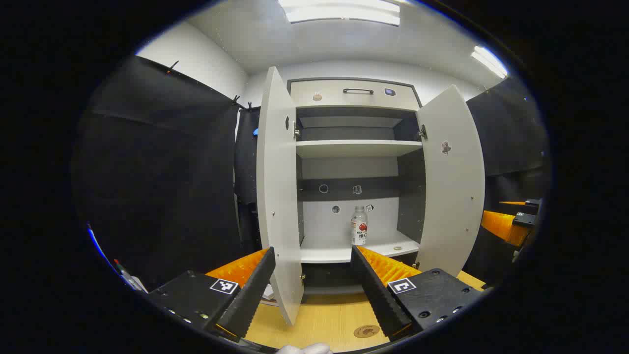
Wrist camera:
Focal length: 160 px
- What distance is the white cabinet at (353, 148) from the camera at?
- 21.3in
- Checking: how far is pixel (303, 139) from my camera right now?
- 28.1in
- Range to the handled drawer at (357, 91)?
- 18.7in
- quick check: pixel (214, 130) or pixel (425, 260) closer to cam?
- pixel (425, 260)
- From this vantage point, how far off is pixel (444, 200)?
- 13.6in
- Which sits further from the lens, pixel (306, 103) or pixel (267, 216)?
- pixel (306, 103)
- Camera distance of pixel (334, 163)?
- 28.2in
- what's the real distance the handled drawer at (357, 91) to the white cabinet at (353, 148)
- 9.7in
